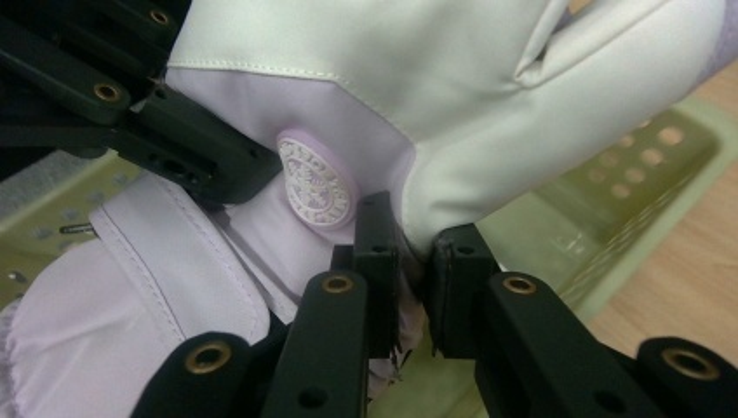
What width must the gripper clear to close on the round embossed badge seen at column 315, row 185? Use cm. Something like 1.7 cm.
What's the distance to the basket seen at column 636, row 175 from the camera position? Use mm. Depth: 201 mm.
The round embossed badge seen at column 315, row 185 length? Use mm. Somewhere around 28 mm.
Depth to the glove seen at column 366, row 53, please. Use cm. Roughly 7.6 cm.
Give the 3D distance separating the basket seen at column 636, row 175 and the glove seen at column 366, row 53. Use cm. Roughly 19.2 cm.
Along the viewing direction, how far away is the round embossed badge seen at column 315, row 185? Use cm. The camera is 9.5 cm from the round embossed badge seen at column 315, row 185.
